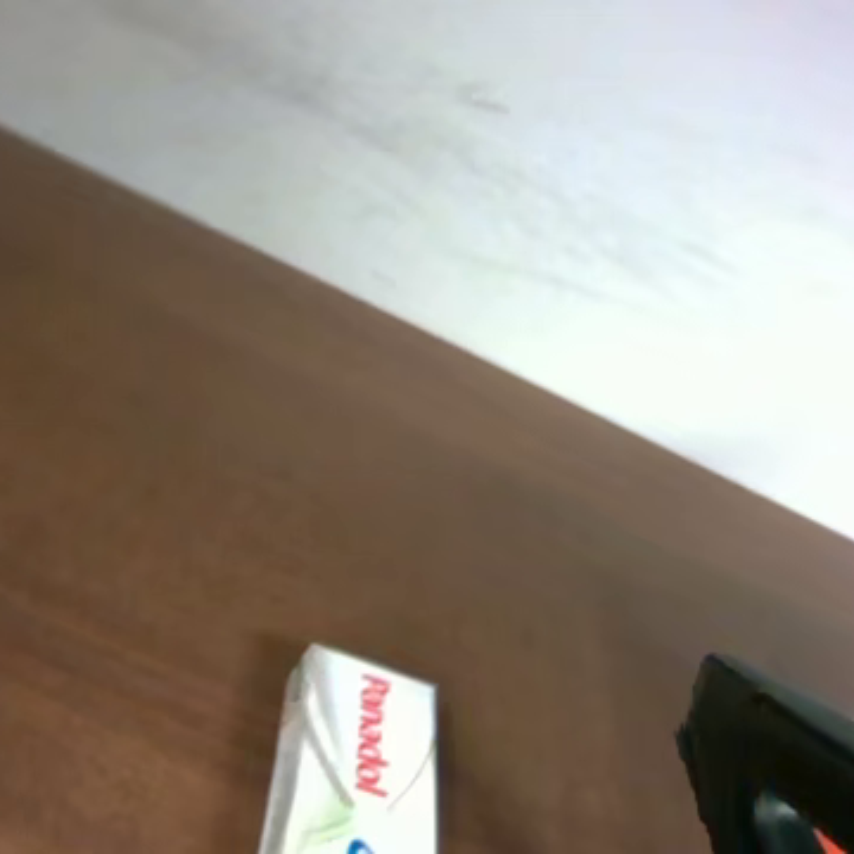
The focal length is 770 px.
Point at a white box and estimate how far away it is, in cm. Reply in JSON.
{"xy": [354, 767], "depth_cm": 25.1}
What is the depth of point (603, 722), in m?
0.351
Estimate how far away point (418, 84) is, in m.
0.537
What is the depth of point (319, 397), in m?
0.482
